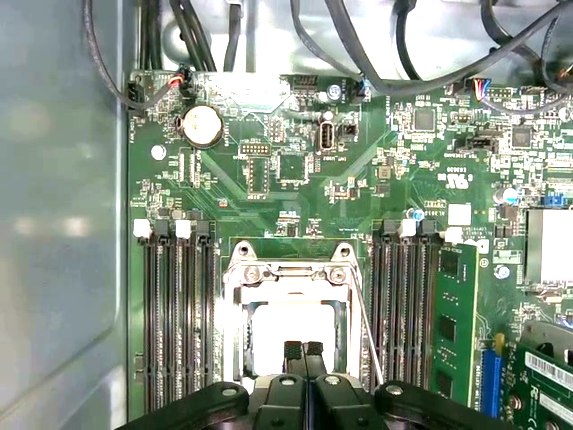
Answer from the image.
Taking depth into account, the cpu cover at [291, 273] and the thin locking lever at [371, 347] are 6.2 centimetres apart.
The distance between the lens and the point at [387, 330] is 19.9 centimetres.
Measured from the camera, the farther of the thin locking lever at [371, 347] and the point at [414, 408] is the thin locking lever at [371, 347].
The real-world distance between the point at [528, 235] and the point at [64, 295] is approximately 23.5 centimetres.
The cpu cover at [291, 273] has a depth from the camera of 19.1 centimetres.
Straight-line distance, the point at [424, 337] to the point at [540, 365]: 5.3 centimetres.
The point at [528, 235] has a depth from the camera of 20.1 centimetres.
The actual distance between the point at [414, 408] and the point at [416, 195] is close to 12.4 centimetres.
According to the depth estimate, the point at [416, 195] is 20.0 centimetres from the camera.
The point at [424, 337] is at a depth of 19.8 centimetres.
